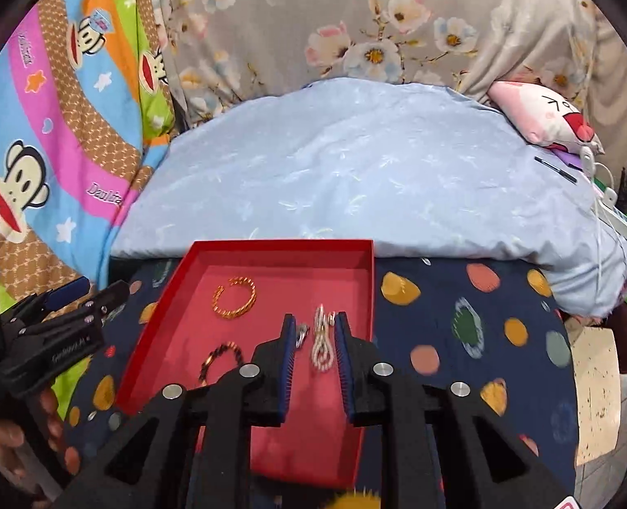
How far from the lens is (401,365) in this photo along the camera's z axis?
0.22 metres

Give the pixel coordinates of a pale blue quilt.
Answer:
(354, 161)

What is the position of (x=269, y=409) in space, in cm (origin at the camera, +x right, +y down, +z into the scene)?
(-1.3, 4.4, 6.3)

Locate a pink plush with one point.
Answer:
[547,116]

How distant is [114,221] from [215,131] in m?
0.47

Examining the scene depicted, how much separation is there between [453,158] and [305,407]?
0.50 metres

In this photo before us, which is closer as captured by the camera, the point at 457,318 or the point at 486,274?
the point at 457,318

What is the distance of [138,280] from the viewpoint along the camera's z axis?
14.53 inches

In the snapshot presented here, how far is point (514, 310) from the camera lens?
22.9cm

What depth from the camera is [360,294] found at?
0.933 ft

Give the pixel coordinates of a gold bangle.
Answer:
(234, 299)

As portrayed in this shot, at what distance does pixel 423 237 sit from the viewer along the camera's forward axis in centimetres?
29.0

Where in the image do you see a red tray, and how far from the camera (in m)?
(162, 312), 0.261 m

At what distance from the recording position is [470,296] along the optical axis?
0.25 metres

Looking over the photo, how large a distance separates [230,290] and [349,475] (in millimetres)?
256

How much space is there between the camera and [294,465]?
0.16m

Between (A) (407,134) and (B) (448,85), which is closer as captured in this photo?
(A) (407,134)

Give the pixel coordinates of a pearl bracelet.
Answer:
[322,345]

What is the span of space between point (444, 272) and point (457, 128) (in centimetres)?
51.4

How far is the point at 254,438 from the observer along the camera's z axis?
0.608ft

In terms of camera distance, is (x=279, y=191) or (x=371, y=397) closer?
(x=371, y=397)

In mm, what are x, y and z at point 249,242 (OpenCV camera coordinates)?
(-79, -15, 308)

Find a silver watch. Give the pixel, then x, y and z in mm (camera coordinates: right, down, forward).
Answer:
(302, 335), at (-12, 84, 252)
